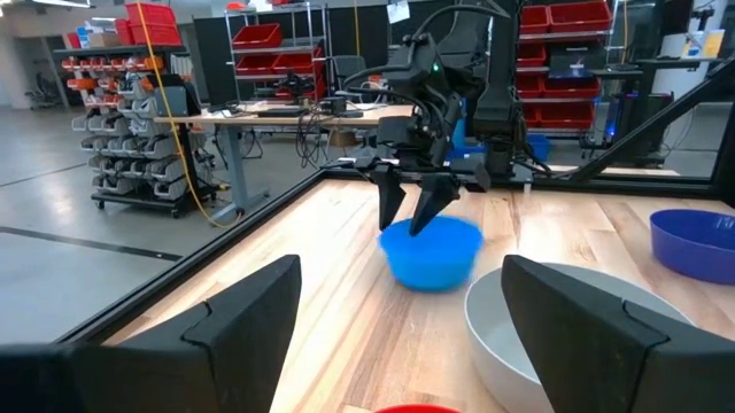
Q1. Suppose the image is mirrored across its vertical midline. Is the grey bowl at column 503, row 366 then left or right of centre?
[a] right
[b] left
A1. [b]

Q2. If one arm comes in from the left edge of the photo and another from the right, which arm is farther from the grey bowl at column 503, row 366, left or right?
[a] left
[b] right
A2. [a]

